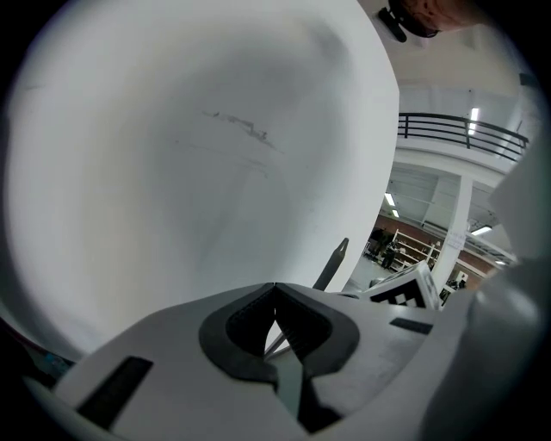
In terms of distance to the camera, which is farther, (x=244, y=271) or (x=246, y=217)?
(x=244, y=271)

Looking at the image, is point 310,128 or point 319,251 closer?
point 310,128

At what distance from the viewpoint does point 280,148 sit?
0.746ft

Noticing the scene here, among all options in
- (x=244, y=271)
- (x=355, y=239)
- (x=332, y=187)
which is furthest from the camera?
(x=355, y=239)

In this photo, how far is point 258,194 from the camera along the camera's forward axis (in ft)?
0.778

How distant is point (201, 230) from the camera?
7.99 inches

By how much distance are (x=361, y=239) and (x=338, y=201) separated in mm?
376

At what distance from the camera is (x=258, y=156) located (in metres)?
0.213

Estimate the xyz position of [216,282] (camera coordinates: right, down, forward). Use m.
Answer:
(-0.124, 0.133, 0.249)

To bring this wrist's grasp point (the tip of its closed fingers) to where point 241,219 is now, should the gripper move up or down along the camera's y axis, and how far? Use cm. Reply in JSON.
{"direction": "up", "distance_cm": 5.5}

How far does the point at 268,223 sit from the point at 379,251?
702.9 centimetres

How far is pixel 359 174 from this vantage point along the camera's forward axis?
1.316ft

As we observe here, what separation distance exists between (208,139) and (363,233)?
0.738 m

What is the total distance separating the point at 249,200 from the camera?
0.232 m

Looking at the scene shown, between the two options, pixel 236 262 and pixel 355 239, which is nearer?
pixel 236 262

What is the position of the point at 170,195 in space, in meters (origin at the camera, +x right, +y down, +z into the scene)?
(-0.154, -0.037, 0.161)

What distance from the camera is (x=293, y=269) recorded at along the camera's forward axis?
36.8cm

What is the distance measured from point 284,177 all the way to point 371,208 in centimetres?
55.8

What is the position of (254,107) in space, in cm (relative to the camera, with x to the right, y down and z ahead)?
(-3.4, -18.9, 17.6)

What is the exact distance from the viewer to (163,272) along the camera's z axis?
7.23 inches

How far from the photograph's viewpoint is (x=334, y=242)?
44.9 cm

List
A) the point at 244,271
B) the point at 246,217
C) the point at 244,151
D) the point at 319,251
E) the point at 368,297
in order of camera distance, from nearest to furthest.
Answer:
the point at 368,297
the point at 244,151
the point at 246,217
the point at 244,271
the point at 319,251

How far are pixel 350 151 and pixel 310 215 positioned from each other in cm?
24.4

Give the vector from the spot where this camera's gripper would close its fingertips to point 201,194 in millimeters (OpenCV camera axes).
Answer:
(-122, -94, 76)

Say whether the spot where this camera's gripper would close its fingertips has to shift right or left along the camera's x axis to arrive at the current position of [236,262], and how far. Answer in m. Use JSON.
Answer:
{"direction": "left", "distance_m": 0.089}

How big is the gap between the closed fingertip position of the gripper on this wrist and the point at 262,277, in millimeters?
228

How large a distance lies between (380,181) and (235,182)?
70.7 centimetres
